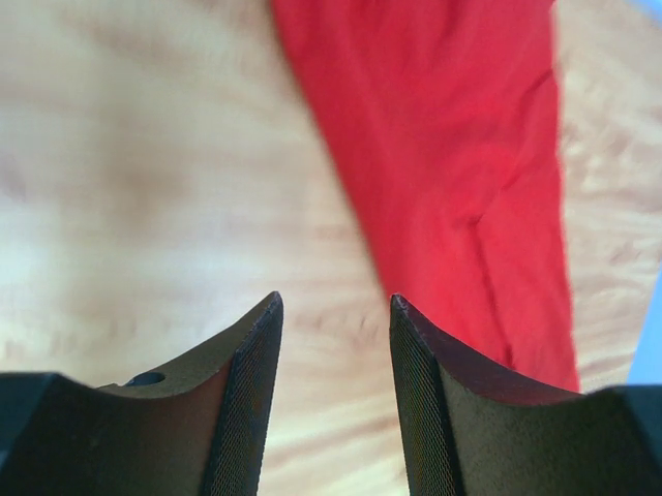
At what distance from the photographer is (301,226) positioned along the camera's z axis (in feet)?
0.897

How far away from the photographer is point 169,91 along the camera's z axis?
211 millimetres

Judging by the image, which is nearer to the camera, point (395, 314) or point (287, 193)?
point (395, 314)

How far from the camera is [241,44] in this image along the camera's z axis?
0.225 m

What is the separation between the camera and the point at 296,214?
0.269 meters

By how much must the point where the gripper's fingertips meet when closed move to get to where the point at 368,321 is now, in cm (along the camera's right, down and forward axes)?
(2.6, 3.7, 17.8)

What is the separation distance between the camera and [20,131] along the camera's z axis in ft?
0.599

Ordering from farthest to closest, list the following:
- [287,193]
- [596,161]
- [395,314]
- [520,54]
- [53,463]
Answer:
[596,161], [520,54], [287,193], [395,314], [53,463]

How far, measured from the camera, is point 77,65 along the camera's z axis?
188 millimetres

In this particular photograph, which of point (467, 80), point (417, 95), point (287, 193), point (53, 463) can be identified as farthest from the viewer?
point (467, 80)

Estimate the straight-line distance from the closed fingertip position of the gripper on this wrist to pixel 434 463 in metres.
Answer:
0.075

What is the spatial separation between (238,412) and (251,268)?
182 millimetres

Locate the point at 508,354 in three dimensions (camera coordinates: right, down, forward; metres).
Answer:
(0.188, 0.115, 0.444)

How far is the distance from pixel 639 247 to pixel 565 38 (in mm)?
360

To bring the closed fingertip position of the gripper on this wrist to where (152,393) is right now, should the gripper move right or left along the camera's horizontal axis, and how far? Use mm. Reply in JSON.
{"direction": "left", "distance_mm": 28}

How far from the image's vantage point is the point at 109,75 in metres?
0.196

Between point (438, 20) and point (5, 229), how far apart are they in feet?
0.958

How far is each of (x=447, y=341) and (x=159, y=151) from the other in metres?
0.185

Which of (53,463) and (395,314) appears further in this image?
(395,314)

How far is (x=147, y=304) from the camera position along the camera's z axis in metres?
0.230

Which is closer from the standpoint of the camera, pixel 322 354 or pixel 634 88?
pixel 322 354

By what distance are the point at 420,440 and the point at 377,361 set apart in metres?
0.253

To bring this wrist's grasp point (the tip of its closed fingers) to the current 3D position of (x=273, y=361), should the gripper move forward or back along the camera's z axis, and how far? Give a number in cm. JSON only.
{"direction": "back", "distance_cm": 1.9}

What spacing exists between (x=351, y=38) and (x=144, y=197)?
0.160 m

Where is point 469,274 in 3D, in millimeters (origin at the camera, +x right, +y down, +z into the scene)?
(121, 22, 371)

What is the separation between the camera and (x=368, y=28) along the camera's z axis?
26.0 cm

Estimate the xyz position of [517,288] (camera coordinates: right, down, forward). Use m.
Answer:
(0.191, 0.040, 0.426)
